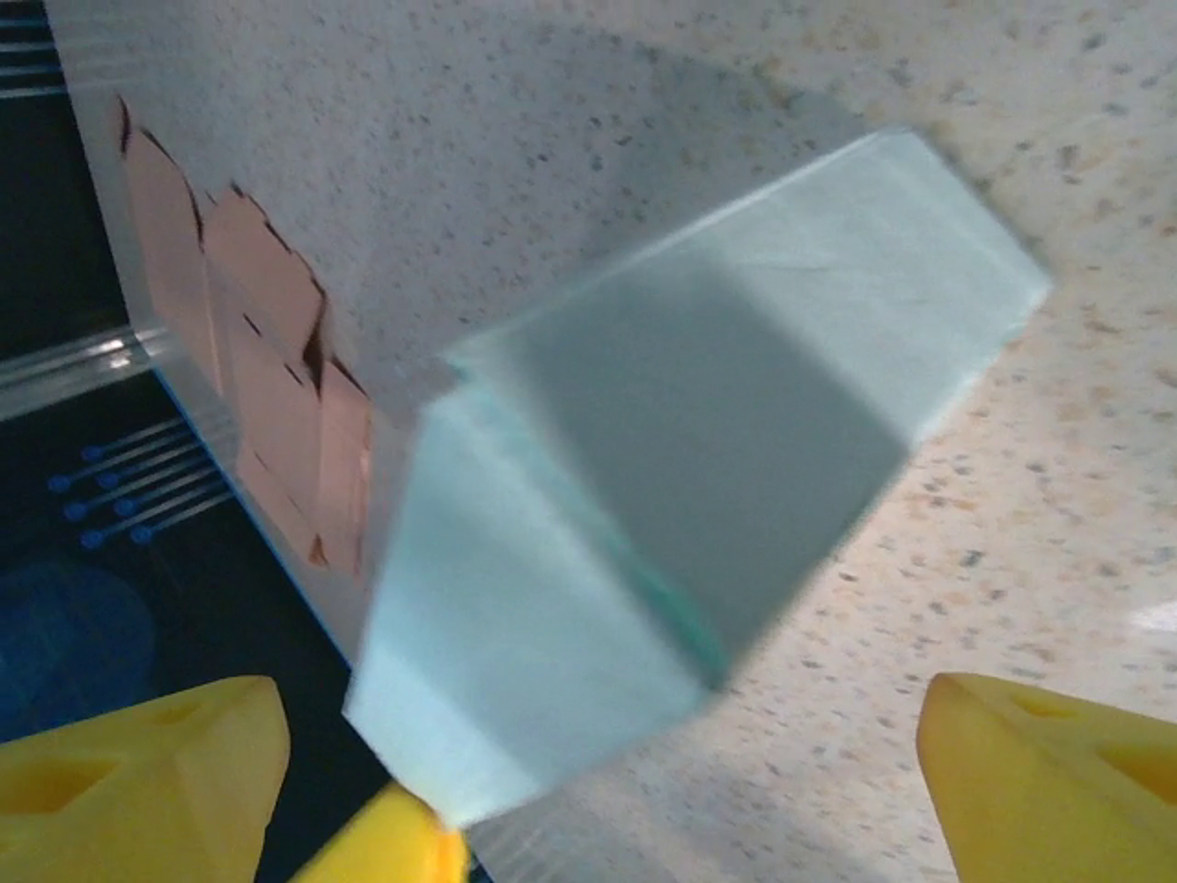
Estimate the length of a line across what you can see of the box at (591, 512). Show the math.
Physical size ≈ 16.7 cm
Opposite edges: (385, 762), (906, 133)
Size in the image = √((906 − 385)² + (762 − 133)²) = 817 px
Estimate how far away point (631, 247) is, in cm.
19.0
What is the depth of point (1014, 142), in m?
0.117
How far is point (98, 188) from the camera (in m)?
0.615
